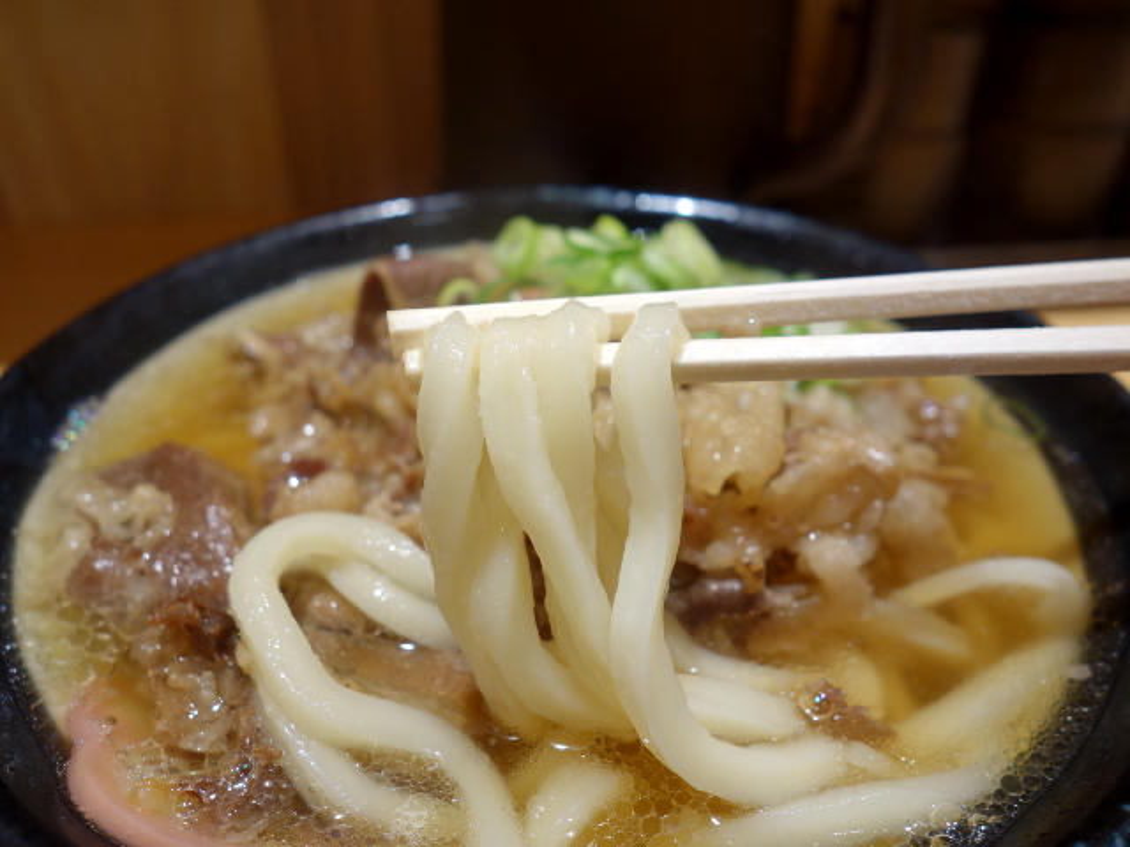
[request] What width must the gripper clear to close on the braised beef piece at (x=173, y=554)?
1) 3.0 cm
2) 1.9 cm
3) 1.2 cm
[reply] 1)
[request] What is the real-world size of the green garnish at its longest?
1) 3.6 cm
2) 29.4 cm
3) 14.6 cm
4) 7.2 cm
[reply] 4)
[request] How long is the chopped green onion at (x=691, y=251), measured along its longest visible side, in centimeters?
[reply] 1.6 cm
[request] Identify the one closer to the camera: the green garnish or the thick white noodle at (x=650, y=592).
1) the thick white noodle
2) the green garnish
[reply] 1)
[request] depth of the chopped green onion at (x=691, y=251)
1) 5.3 cm
2) 22.1 cm
3) 45.0 cm
4) 10.8 cm
[reply] 2)
